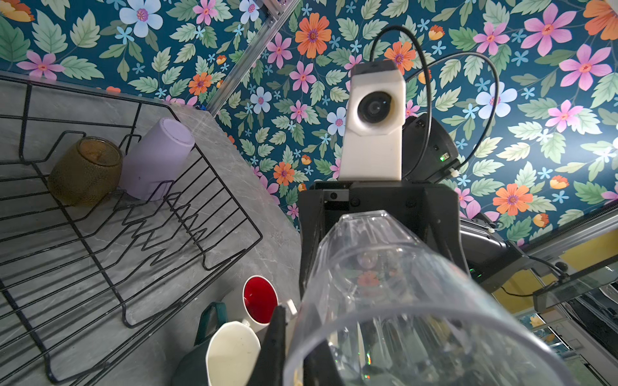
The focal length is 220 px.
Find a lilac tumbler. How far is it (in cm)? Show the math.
Position in the image: (153, 162)
Edges: (131, 195), (181, 123)
Apparent size = sqrt((181 - 131)^2 + (195 - 123)^2) = 88 px
Real size ≈ 14.7 cm
Distance from the camera = focal length * real size / apparent size = 220 * 14.7 / 88 = 36.8 cm
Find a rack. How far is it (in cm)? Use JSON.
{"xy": [106, 268], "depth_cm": 30.2}
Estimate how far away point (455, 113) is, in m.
0.621
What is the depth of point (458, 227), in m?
0.130
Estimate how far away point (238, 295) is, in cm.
37.9
